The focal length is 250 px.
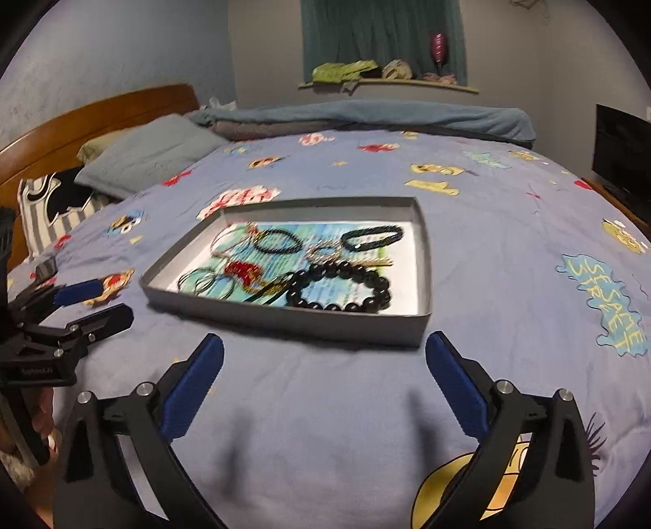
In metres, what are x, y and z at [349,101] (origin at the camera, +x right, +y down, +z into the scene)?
(0.129, -0.793, 1.008)

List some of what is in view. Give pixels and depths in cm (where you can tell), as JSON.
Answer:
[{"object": "gold chain", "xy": [274, 287]}, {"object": "wooden headboard", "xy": [81, 118]}, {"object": "shallow grey tray", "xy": [284, 315], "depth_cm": 17.5}, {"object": "large black bead bracelet", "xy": [342, 287]}]

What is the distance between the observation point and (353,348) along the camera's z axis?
17.2cm

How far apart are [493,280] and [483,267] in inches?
0.85

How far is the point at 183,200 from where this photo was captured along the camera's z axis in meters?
0.52

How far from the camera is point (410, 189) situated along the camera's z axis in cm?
39.8

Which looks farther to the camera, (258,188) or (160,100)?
(160,100)

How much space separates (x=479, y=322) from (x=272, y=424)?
0.557 ft

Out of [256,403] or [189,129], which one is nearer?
[256,403]

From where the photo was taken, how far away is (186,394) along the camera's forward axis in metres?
0.07

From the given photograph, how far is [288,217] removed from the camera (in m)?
0.35

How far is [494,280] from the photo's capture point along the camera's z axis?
202 millimetres

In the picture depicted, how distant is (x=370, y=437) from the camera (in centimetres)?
11.9

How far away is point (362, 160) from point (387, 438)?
0.61 meters

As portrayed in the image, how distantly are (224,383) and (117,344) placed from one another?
0.15m

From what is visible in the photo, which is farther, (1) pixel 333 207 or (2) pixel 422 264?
(1) pixel 333 207

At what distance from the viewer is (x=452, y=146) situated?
0.69 meters

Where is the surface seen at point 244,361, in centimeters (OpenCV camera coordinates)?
(-6.0, 7.2, 17.6)
